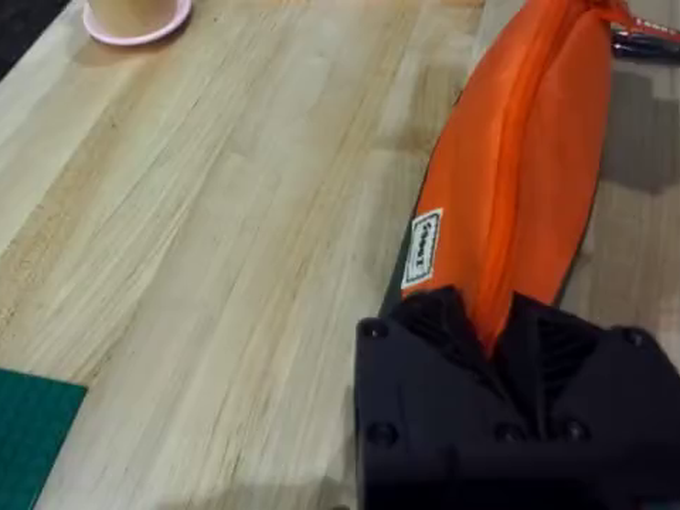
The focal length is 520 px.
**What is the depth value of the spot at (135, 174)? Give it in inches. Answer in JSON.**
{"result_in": 12.7}

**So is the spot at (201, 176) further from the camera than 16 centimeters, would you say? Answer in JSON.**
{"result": true}

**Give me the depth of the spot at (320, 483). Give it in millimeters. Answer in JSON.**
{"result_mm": 230}

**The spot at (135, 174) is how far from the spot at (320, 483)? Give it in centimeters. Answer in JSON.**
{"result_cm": 21.4}

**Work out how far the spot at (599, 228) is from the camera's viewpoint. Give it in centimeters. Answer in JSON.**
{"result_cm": 28.8}

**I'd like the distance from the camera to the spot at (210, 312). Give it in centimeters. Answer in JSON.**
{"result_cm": 27.4}

